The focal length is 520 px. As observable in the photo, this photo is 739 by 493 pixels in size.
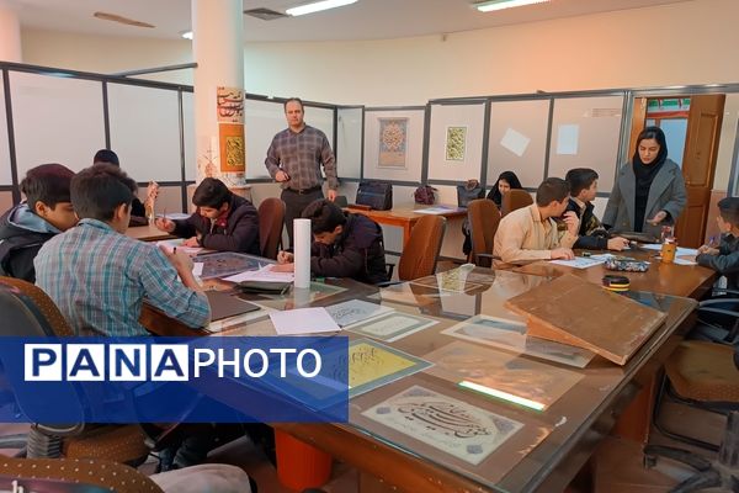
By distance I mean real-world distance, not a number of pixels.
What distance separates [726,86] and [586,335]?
149 inches

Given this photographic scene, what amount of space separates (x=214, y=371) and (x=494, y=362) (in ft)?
2.05

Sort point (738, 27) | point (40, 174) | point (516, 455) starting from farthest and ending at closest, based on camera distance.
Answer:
point (738, 27) > point (40, 174) > point (516, 455)

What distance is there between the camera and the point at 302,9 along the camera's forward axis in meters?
5.20

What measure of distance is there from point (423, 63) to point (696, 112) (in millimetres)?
2988

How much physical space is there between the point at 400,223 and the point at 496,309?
8.90ft

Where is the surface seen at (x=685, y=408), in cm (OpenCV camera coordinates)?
(155, 80, 255)

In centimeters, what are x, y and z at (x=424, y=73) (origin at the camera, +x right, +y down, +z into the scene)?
(67, -211, 632)

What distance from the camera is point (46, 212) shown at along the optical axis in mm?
1914

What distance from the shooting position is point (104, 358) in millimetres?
1375

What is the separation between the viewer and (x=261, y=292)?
1.74 meters

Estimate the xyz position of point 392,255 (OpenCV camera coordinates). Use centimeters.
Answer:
(25, 10, 563)

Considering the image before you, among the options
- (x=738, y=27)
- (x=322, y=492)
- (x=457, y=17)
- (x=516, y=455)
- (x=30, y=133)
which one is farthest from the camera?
(x=457, y=17)

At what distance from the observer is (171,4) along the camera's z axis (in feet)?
17.0

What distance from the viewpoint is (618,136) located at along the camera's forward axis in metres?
4.38

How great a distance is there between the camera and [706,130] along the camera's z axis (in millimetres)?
4719

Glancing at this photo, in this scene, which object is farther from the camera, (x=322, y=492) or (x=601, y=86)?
(x=601, y=86)

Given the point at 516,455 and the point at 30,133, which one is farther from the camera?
the point at 30,133

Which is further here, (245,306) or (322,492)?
(245,306)

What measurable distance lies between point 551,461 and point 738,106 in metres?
4.83

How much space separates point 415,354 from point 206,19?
3.23 metres

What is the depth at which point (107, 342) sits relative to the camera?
1404mm

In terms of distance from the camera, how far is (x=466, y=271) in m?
2.20
